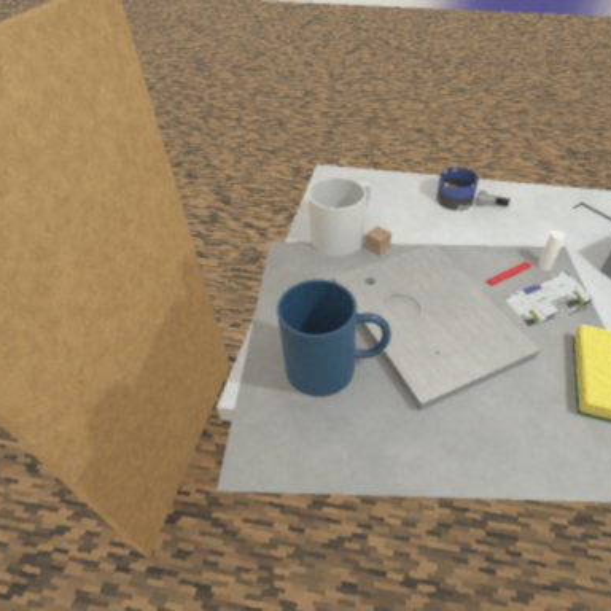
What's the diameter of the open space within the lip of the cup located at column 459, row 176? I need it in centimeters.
Approx. 5.7 cm.
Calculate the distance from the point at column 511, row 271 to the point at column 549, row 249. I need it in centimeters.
Approx. 5.5 cm.
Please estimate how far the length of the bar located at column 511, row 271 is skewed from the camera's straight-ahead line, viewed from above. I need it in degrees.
Approx. 65 deg.
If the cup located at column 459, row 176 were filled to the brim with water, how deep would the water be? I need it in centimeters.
Approx. 3.7 cm.
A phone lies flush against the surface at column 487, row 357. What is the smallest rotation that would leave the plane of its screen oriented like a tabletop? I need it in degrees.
Approx. 0 deg.
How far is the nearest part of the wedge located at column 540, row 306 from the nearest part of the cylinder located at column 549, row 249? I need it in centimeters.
Approx. 2.6 cm.
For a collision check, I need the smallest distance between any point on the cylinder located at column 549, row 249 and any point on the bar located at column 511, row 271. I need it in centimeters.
Approx. 0.9 cm.
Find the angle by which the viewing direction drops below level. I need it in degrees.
Approx. 46 deg.
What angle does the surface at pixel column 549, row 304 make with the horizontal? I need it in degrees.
Approx. 14 deg.
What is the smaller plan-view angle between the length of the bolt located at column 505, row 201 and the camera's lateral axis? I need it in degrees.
Approx. 20 deg.
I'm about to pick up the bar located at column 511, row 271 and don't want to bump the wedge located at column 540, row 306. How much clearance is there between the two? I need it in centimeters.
Approx. 2.3 cm.
